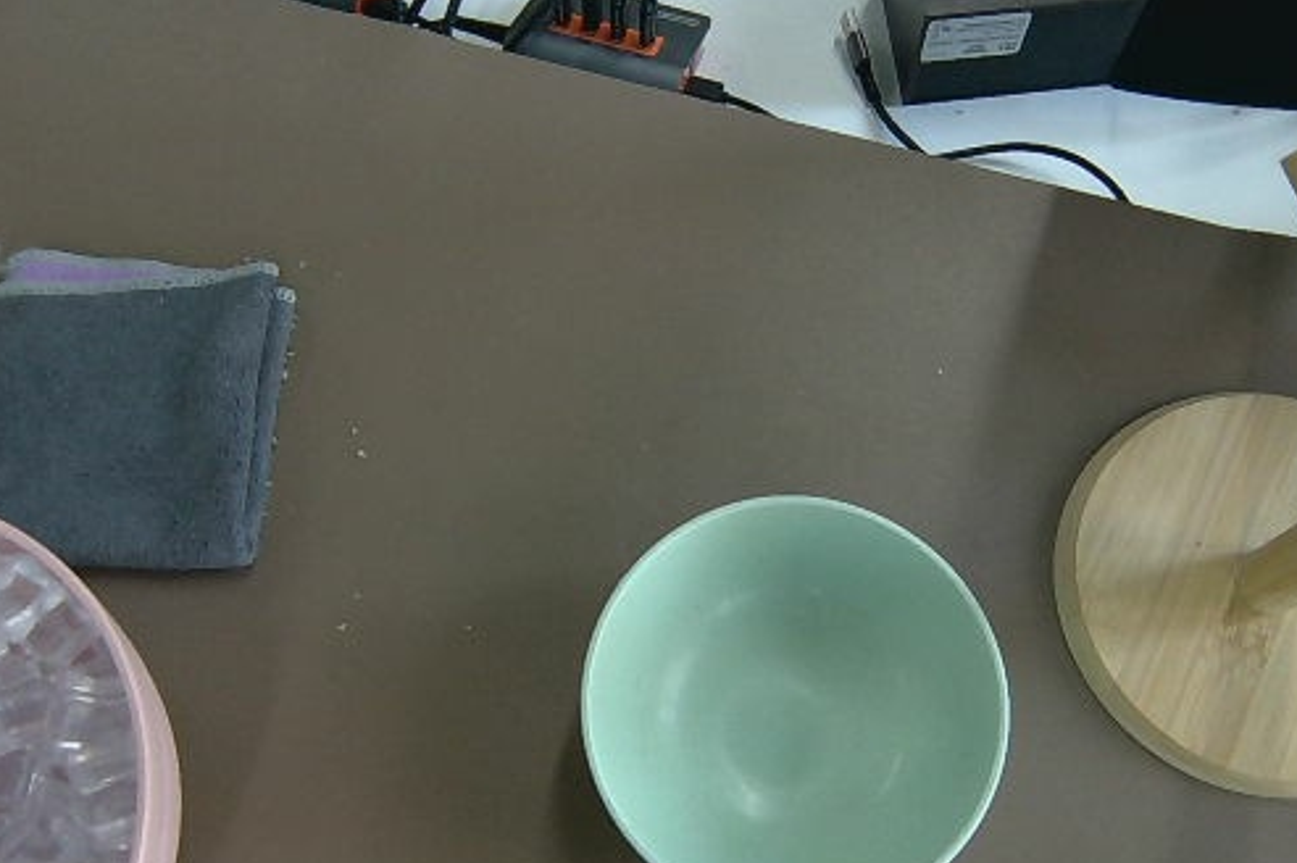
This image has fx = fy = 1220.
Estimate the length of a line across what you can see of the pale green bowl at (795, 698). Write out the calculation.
True size ~ 13.3 cm
Edges: (582, 710), (1006, 710)
Size in the image = 1006 - 582 = 424 px
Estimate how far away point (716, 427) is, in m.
0.47
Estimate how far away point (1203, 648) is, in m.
0.43
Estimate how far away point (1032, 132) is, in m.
0.63
